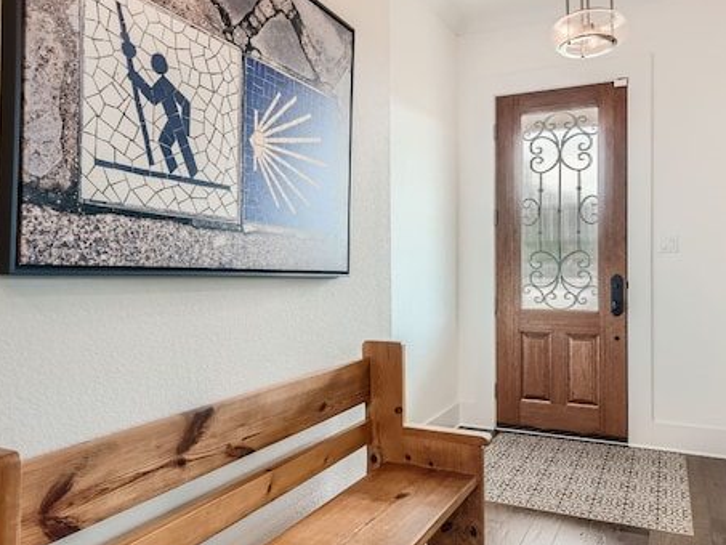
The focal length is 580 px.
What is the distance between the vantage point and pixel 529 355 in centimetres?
374

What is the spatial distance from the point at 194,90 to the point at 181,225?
1.03 ft

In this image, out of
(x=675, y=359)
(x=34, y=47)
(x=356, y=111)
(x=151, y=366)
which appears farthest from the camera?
(x=675, y=359)

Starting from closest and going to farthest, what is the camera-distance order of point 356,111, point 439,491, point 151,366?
1. point 151,366
2. point 439,491
3. point 356,111

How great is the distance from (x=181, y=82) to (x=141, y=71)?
106 mm

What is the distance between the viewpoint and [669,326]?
11.0 feet

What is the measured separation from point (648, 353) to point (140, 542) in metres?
3.09

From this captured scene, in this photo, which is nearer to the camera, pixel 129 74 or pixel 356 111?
pixel 129 74

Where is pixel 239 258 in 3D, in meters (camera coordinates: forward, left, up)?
(1.50, 0.31, 0.03)

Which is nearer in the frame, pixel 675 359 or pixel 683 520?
pixel 683 520

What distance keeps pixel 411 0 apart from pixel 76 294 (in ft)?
9.16

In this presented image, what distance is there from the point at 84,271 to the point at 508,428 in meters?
3.23

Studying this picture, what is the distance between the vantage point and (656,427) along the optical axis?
133 inches

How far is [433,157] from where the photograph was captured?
11.8 feet

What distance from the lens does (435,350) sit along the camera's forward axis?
3592 millimetres

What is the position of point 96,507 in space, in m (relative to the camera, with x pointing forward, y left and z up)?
(1.10, 0.49, -0.43)

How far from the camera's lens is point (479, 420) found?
3.89 meters

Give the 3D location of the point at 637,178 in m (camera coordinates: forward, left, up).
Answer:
(3.40, -1.65, 0.57)

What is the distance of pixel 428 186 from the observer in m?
3.51

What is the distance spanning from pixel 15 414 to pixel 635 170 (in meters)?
3.36

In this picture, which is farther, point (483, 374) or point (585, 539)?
point (483, 374)

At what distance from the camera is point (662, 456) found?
128 inches

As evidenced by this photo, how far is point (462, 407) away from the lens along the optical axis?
12.9ft
